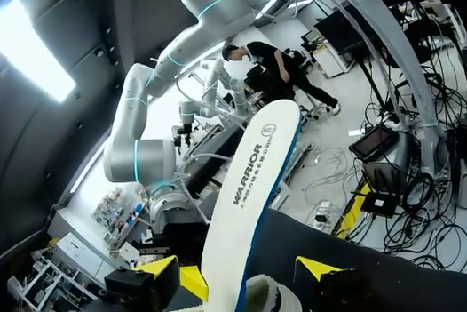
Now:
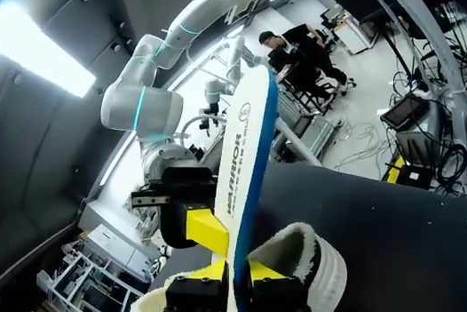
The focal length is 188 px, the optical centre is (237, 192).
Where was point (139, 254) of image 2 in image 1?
[107, 266]
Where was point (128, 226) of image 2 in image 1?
[96, 236]
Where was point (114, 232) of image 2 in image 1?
[83, 242]
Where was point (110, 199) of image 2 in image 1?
[79, 208]
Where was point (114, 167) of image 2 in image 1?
[86, 175]
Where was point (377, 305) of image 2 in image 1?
out of view
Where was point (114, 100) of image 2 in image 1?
moved
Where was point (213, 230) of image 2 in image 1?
[196, 282]
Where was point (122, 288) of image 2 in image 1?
[90, 300]
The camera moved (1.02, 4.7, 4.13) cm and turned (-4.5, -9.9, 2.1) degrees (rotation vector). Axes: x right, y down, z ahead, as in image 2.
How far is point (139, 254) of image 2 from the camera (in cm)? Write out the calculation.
Match in image 1: (107, 266)
Lens distortion: too large to triangulate
Estimated depth ≈ 391.5 cm
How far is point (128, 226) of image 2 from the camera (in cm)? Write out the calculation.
Match in image 1: (96, 236)
Lens distortion: too large to triangulate
Estimated depth ≈ 427.0 cm
